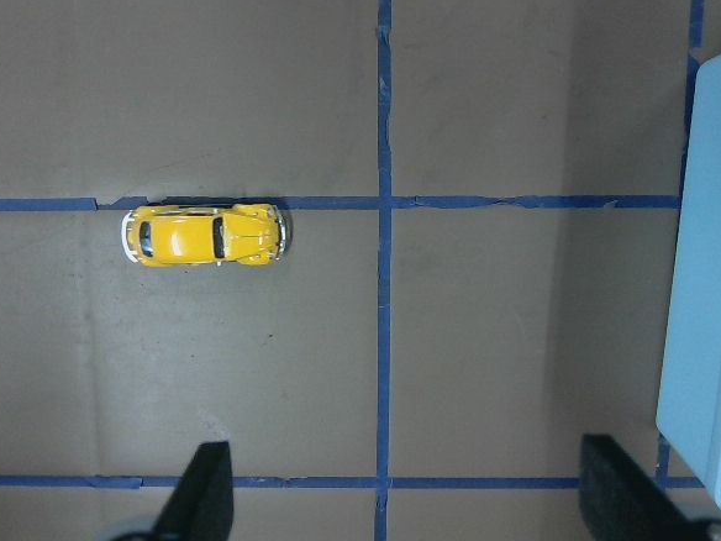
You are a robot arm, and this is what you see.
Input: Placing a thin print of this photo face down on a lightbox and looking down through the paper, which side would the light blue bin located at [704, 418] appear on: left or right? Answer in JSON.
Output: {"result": "left"}
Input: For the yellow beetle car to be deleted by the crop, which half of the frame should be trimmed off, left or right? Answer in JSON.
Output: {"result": "left"}
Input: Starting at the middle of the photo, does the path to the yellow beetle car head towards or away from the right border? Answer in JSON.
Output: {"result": "away from"}
